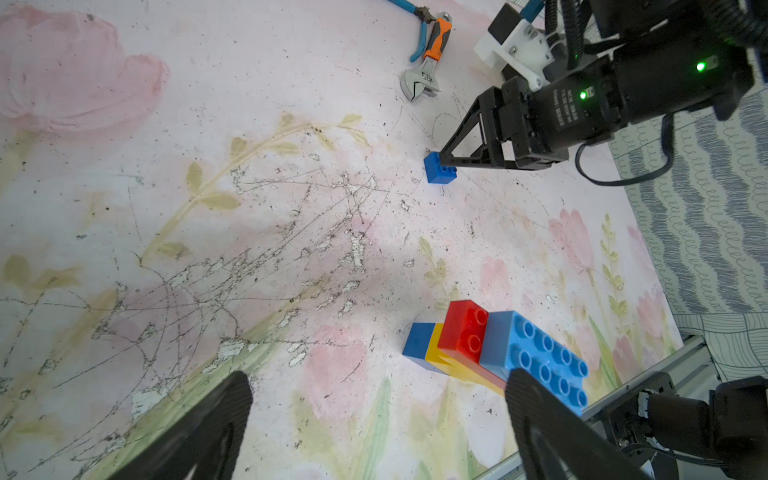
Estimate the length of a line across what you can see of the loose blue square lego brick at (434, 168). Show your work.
Physical size ≈ 4.2 cm
Opposite edges: (424, 159), (450, 182)
Apparent size = sqrt((450 - 424)^2 + (182 - 159)^2) = 35 px
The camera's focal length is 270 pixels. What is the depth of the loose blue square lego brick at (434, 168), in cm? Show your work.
Distance = focal length * physical size / apparent size = 270 * 4.2 / 35 = 32.4 cm
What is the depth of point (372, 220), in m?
0.290
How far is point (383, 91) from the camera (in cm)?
34.6
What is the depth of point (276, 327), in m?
0.223
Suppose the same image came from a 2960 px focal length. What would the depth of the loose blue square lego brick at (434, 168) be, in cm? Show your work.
Distance = focal length * physical size / apparent size = 2960 * 4.2 / 35 = 355.2 cm
